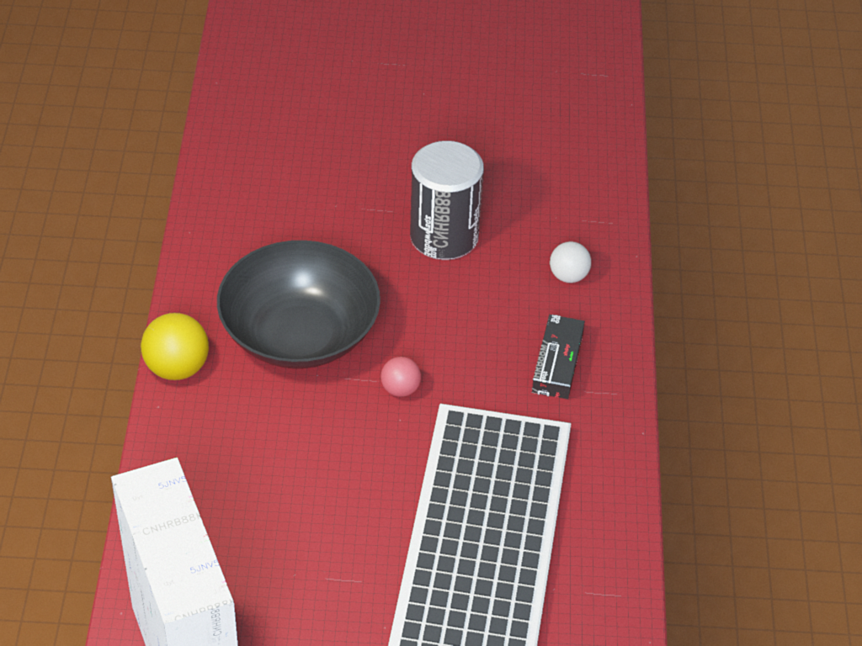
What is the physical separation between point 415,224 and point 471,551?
0.404m

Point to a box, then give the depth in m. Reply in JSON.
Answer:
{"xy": [558, 357], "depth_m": 1.927}

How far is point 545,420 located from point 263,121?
1.739ft

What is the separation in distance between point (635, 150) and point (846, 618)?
0.735 metres

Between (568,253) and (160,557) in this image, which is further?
(568,253)

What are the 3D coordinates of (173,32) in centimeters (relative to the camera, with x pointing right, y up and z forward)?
(-43.1, 48.8, 321.9)

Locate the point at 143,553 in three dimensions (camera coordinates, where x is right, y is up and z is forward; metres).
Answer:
(-0.231, -0.186, 1.545)

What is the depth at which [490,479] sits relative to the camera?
183.1 centimetres

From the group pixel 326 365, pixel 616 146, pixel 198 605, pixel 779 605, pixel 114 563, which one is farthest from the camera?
pixel 779 605

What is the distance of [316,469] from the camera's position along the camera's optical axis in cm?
185.4

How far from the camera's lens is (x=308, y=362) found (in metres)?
1.881

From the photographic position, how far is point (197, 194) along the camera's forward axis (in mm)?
2095

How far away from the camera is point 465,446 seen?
1.857 metres

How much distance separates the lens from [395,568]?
70.15 inches

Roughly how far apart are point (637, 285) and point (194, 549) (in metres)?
0.666

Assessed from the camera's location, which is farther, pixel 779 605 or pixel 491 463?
pixel 779 605

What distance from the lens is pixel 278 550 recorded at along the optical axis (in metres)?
1.791

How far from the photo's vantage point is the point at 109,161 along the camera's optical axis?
9.876ft
